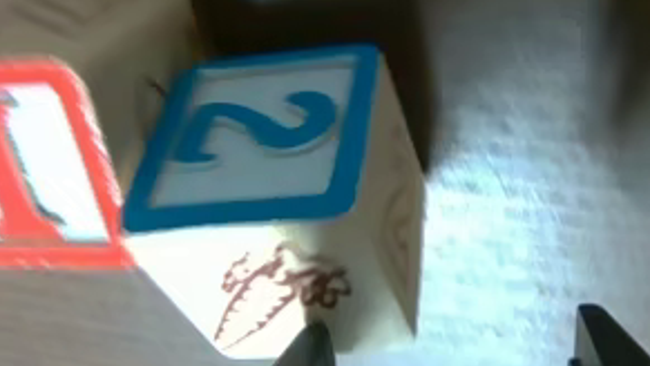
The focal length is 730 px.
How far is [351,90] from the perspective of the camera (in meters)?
0.09

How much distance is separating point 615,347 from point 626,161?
0.04m

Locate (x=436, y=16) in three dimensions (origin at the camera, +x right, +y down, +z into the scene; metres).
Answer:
(0.016, -0.024, 0.102)

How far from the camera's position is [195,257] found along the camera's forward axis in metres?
0.09

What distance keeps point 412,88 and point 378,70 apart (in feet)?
0.05

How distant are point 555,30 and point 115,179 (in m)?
0.06

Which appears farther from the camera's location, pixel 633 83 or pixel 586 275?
pixel 586 275

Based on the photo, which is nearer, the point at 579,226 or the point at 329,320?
the point at 329,320

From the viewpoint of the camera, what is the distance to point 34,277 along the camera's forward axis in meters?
0.15

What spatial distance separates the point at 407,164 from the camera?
4.15 inches

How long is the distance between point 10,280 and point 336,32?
0.09m

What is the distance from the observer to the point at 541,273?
0.12 m

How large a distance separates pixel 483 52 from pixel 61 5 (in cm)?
6.0

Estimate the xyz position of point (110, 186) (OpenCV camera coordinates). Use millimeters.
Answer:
(-26, 0, 94)

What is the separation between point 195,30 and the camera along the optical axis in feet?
0.37

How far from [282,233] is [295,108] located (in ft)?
0.06

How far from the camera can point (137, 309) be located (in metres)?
0.15

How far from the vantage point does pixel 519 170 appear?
112 mm

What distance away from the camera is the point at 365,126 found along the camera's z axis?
0.09 meters

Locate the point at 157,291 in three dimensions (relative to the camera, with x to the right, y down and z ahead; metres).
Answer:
(-0.031, 0.020, 0.147)
